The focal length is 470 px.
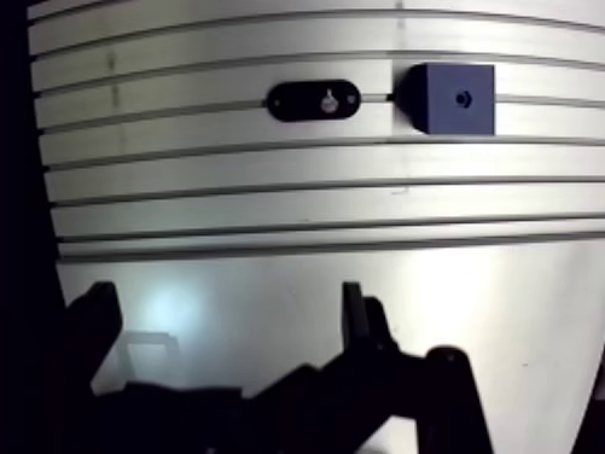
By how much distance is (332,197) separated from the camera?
1.793 feet

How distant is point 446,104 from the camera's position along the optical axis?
0.44m

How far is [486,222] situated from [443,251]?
0.07 metres

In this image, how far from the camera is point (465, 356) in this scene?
0.12 m

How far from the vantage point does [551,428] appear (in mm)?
631

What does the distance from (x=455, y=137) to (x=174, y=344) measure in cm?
45.2

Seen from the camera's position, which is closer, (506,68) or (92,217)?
(506,68)

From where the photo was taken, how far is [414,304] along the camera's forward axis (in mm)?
574

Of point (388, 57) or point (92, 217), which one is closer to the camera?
point (388, 57)

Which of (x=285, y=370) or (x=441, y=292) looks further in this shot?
(x=285, y=370)

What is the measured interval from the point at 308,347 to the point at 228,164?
0.836 feet

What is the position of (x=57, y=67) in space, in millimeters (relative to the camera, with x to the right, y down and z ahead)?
(-312, -205, 505)

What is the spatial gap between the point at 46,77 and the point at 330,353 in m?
0.52

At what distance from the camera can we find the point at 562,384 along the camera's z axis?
1.988ft

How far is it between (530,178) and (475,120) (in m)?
0.15

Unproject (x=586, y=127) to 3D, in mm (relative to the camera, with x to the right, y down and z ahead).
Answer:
(364, -131, 505)

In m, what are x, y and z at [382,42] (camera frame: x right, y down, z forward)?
(0.089, -0.209, 0.490)

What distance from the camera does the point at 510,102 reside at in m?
0.51

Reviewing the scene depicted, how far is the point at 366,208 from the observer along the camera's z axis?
0.55 m

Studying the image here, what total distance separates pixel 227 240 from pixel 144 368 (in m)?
0.23

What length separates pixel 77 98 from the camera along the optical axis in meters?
0.52
